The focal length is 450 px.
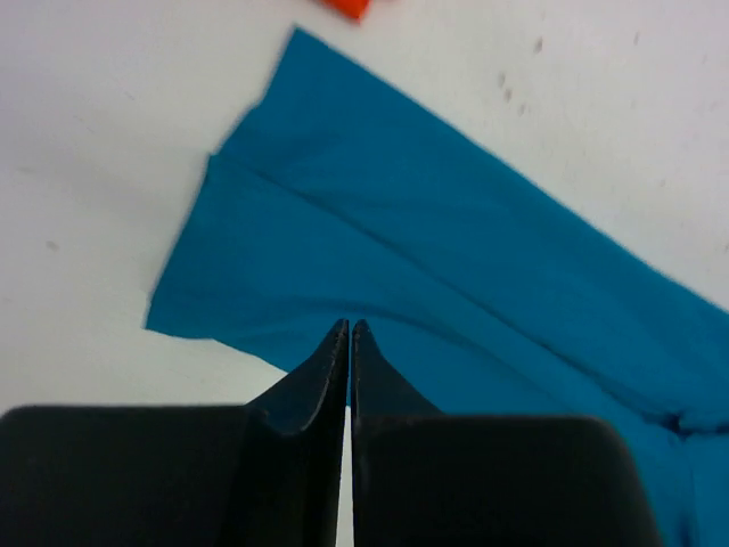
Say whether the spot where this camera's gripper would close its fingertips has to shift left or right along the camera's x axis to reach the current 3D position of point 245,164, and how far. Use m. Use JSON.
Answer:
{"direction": "left", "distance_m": 0.076}

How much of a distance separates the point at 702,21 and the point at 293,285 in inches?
13.78

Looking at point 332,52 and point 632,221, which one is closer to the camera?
point 332,52

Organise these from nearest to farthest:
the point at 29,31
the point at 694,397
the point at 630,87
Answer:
1. the point at 29,31
2. the point at 630,87
3. the point at 694,397

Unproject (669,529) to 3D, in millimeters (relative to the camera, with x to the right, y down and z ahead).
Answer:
(246, 208, 363)

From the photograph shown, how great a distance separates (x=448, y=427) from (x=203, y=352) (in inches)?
12.15

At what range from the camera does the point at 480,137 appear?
31.5 cm

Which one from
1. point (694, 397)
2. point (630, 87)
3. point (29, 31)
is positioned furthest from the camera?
point (694, 397)

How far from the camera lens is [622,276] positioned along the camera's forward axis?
33.5 cm

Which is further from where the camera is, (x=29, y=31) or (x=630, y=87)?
(x=630, y=87)

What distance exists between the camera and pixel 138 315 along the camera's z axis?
0.999 ft

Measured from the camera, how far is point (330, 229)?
307mm

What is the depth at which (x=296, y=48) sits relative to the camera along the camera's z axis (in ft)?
0.957

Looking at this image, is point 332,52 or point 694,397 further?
point 694,397

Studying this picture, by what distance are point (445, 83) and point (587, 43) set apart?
0.107 m

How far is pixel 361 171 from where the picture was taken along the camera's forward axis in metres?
0.303

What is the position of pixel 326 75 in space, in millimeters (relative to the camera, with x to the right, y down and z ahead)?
(-30, -134, 294)

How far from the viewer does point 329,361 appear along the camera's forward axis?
10.8 cm

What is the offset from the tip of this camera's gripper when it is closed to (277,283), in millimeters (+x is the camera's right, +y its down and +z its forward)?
(-57, -20, 158)

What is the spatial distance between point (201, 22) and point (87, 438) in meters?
0.323

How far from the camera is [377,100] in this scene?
0.301 m

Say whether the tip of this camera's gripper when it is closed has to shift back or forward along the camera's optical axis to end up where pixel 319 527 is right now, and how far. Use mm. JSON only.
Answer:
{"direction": "back", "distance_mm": 78}

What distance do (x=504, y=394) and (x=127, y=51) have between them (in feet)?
1.148

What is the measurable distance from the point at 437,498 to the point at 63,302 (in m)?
0.344

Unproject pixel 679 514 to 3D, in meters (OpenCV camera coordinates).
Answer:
(0.254, 0.196, 0.363)

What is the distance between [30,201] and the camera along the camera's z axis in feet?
0.946

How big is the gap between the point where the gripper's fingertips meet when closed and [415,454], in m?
0.118
